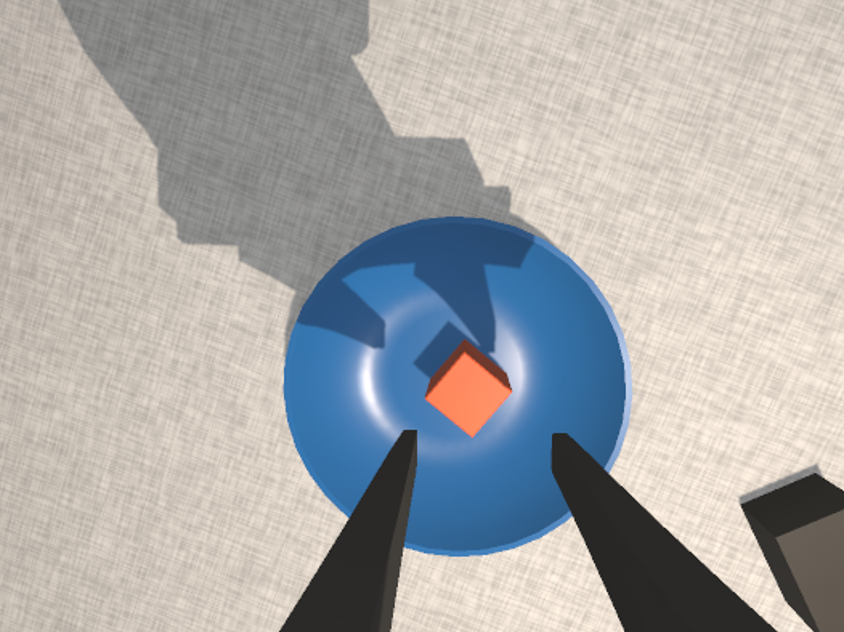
> Left or right of the claw is the block at (x=825, y=559)?
right
> What distance is the cube at (x=467, y=388) from the robot's fingertips?
approx. 1.8 inches
> Let me know the depth of the bowl at (x=411, y=332).
approx. 8.3 inches
> sideways + vertical offset from gripper axis to the bowl at (x=411, y=332)
left by 1.3 inches, then up by 1.1 inches
> Which way should the end effector shift to line up with point (x=413, y=578), left or right?
left
